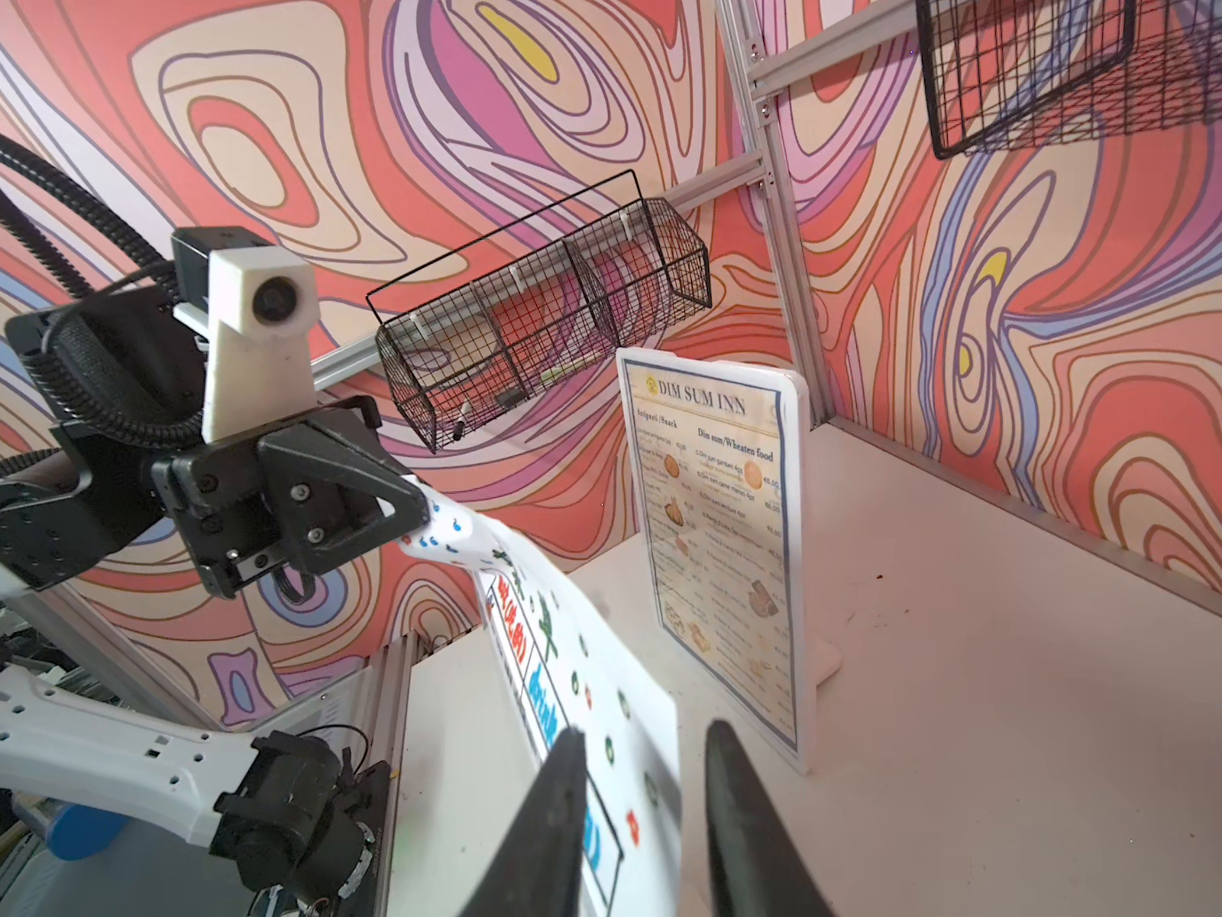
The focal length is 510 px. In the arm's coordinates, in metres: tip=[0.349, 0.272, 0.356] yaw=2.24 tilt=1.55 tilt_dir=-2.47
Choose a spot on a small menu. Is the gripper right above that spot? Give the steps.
Small menu: at (716, 418)
Where the gripper would land: (680, 811)
Offset right in the image ≈ 0.026 m
Offset up in the image ≈ 0.297 m
Image right, in the arm's axes = (cos(yaw), sin(yaw)) = (cos(2.24), sin(2.24)) = (-0.620, 0.784)
Image up, in the arm's axes = (-sin(yaw), cos(yaw)) = (-0.784, -0.620)
Move = offset right × image right + offset up × image up = 0.026 × (-0.620, 0.784) + 0.297 × (-0.784, -0.620) = (-0.249, -0.164) m
New position = tip + move = (0.349, 0.272) + (-0.249, -0.164) = (0.100, 0.108) m
Length of the move = √((-0.249)² + (-0.164)²) = 0.298 m
Lined up (within 0.02 m)? 0.298 ≥ 0.02, so no
